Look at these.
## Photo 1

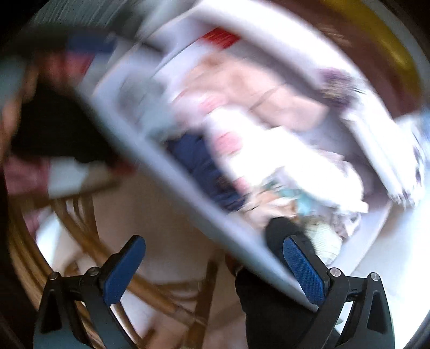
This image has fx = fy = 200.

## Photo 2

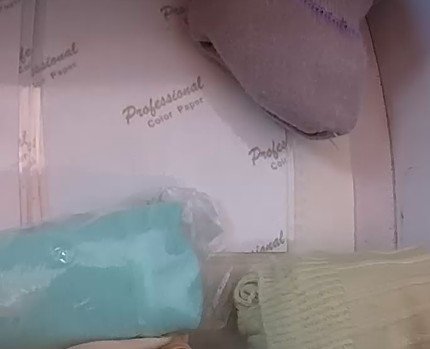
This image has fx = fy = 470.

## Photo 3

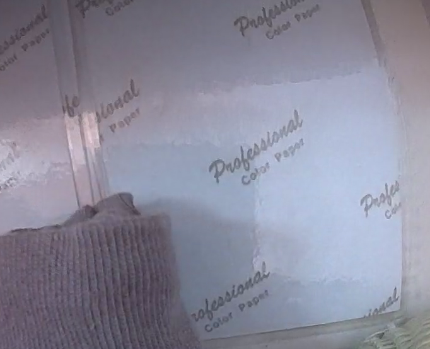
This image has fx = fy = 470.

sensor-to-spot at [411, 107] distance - 11 centimeters
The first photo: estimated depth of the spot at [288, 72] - 24 centimeters
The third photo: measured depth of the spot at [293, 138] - 11 centimeters
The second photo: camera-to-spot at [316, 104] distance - 33 centimeters
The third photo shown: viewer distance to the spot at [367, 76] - 11 centimeters
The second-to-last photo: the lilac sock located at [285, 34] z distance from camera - 32 centimeters
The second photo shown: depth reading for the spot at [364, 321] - 27 centimeters
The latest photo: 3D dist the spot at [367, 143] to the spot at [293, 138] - 2 centimeters
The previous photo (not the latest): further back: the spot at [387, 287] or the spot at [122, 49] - the spot at [122, 49]
